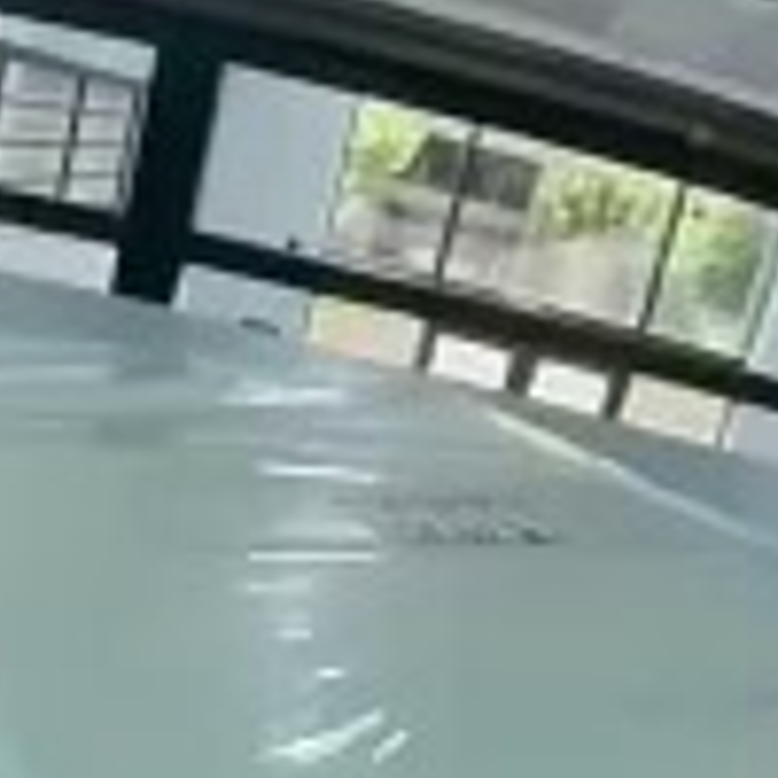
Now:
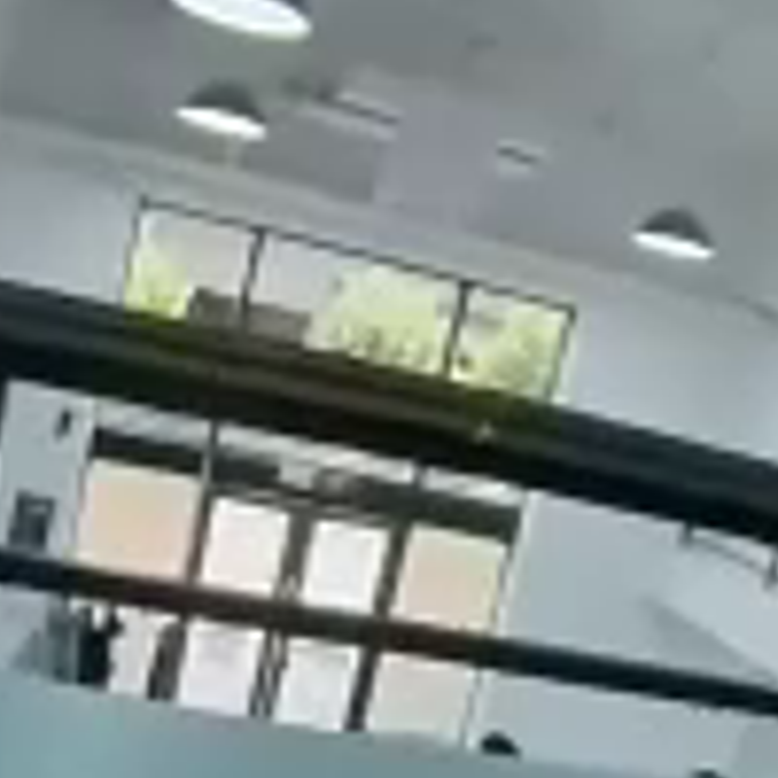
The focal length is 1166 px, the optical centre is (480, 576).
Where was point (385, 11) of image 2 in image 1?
out of view
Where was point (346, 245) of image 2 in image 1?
hidden
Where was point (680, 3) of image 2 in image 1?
out of view
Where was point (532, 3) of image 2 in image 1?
out of view
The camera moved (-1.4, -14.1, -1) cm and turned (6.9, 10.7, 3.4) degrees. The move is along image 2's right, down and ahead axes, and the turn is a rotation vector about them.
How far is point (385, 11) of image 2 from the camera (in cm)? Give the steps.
In image 1: out of view, so can't triangulate
Depth ≈ 607.5 cm
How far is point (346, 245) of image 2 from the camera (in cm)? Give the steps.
In image 1: hidden, so can't triangulate
Depth ≈ 652.7 cm
